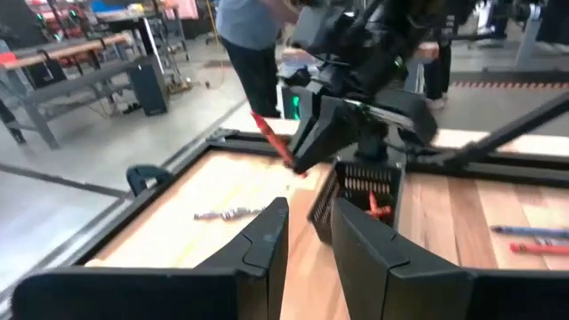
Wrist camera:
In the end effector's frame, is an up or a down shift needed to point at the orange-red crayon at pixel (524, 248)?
down
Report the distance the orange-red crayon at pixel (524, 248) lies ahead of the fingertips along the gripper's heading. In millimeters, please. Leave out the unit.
212
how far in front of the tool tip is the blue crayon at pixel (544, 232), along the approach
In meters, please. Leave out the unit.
0.235
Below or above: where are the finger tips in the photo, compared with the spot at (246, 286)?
above
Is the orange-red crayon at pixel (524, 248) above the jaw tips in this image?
no
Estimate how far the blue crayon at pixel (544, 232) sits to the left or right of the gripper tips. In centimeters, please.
right by 33.9
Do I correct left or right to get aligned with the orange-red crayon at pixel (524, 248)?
right
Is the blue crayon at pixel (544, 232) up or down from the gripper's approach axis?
down
